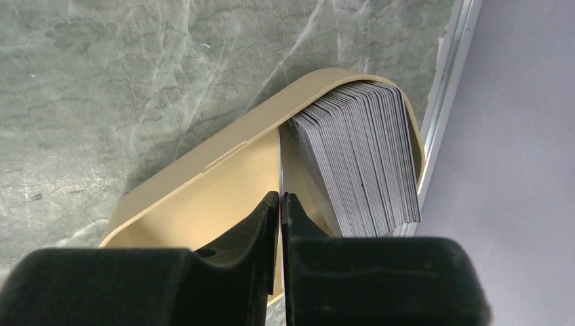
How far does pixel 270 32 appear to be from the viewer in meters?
0.16

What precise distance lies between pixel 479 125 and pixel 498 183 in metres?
0.05

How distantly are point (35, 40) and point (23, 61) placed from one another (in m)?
0.01

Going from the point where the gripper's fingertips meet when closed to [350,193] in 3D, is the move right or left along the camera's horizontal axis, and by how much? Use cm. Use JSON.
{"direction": "right", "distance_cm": 3.5}

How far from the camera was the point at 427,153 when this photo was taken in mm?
257

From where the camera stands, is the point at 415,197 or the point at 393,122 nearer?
the point at 393,122

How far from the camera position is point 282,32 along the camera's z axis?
16.3cm

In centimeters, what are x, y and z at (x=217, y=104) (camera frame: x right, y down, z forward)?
(-4.3, -3.3, 16.8)

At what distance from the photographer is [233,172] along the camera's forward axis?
18.8 centimetres

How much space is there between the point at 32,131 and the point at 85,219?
0.06 metres

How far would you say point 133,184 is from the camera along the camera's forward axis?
171 millimetres

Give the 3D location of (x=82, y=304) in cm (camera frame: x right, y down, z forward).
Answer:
(-2.1, 1.4, 3.0)

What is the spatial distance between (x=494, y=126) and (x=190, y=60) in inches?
8.95

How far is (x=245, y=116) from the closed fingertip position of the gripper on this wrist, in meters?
0.05

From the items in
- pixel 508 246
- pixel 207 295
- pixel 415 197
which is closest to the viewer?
pixel 207 295

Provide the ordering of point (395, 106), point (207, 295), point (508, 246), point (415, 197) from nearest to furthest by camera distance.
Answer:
1. point (207, 295)
2. point (395, 106)
3. point (415, 197)
4. point (508, 246)

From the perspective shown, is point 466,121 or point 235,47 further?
point 466,121

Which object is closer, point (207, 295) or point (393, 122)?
point (207, 295)

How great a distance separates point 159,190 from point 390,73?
15.7 centimetres

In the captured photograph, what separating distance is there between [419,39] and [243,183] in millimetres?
149

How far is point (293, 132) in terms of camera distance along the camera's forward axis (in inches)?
6.29

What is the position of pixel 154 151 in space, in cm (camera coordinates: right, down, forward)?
(-7.9, -0.6, 16.7)

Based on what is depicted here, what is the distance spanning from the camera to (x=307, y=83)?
0.15 m

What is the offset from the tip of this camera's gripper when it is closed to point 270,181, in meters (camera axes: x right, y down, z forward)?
(-0.010, -0.005, 0.052)

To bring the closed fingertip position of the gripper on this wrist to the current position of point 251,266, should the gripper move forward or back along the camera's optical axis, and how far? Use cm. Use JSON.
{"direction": "back", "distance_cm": 7.7}

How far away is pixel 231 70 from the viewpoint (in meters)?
0.16

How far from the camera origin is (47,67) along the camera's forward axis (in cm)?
13.6
